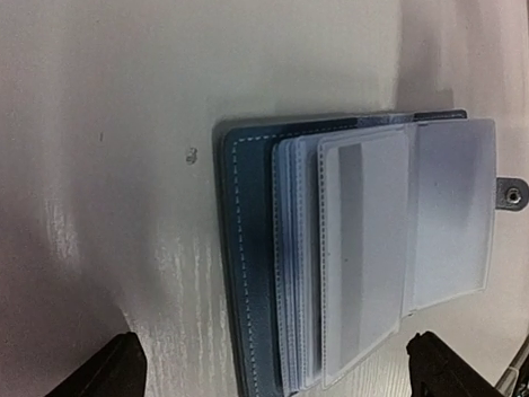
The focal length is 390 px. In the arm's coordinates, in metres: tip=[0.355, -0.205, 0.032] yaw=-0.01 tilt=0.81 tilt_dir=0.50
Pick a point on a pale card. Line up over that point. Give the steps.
Pale card: at (359, 257)
Going straight down, the gripper lands at: (213, 321)
Error right in the picture ~ 0.053 m
Error up in the picture ~ 0.014 m
Picture right, in the arm's axes = (cos(yaw), sin(yaw)) = (cos(-0.01), sin(-0.01)) = (1.000, -0.010)
Picture up, in the arm's axes = (-sin(yaw), cos(yaw)) = (0.010, 1.000)
Move = error right * picture right + error up * picture up = 0.053 * (1.000, -0.010) + 0.014 * (0.010, 1.000) = (0.053, 0.013) m
Goal = tip + move = (0.355, -0.205) + (0.053, 0.013) = (0.408, -0.192) m
Distance to move = sqrt(0.053**2 + 0.013**2) = 0.055 m
Lined up to begin with (within 0.02 m)? 0.055 >= 0.02, so no
